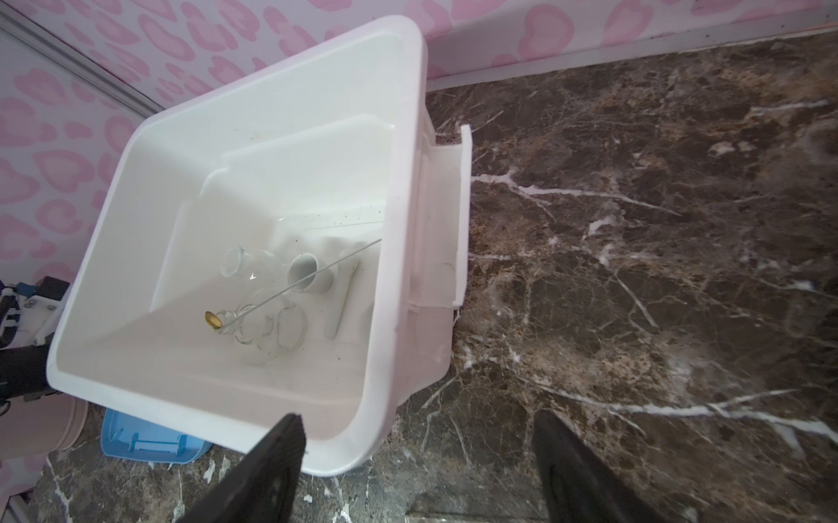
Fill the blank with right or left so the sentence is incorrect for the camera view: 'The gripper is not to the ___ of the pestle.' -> right
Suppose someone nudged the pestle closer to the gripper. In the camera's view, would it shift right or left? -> right
